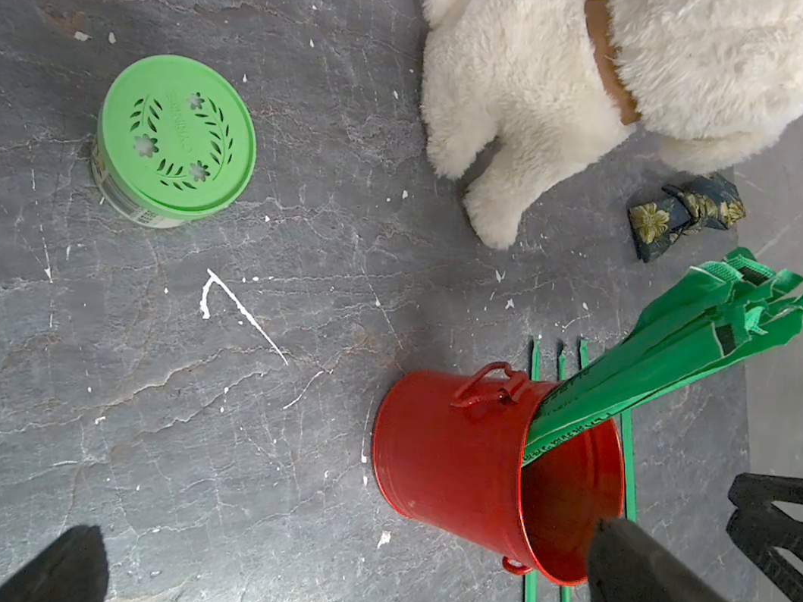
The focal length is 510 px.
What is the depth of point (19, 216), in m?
0.23
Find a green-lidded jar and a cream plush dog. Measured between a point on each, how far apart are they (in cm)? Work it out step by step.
Green-lidded jar: at (177, 133), depth: about 22.3 cm
Cream plush dog: at (697, 45), depth: about 27.0 cm
Difference across the image: about 26.6 cm
Depth difference = 27.0 - 22.3 = 4.7 cm
Distance = sqrt(difference across the image^2 + depth difference^2) = sqrt(26.6^2 + 4.7^2) = 27.0 cm
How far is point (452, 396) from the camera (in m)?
0.29
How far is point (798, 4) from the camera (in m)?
0.25
